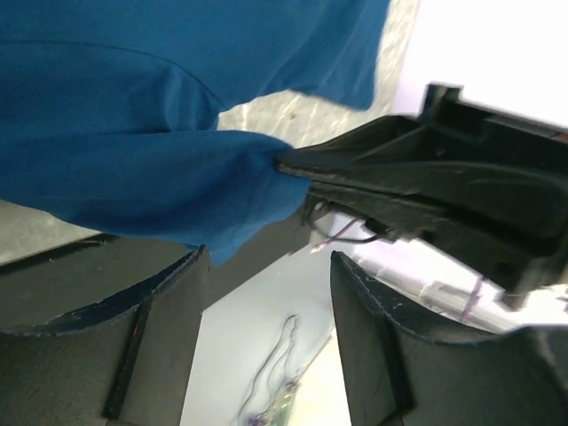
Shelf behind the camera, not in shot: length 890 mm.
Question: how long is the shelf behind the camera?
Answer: The shelf is 890 mm long.

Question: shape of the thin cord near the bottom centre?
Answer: loose, wavy curve

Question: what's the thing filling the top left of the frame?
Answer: It's a piece of blue fabric, probably a garment.

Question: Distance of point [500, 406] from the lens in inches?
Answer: 1.5 inches

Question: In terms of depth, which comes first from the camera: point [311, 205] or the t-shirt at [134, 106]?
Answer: the t-shirt at [134, 106]

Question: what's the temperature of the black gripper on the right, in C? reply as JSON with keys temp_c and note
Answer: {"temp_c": null, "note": "can't tell temperature from a photo"}

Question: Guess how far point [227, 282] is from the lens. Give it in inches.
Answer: 15.1 inches

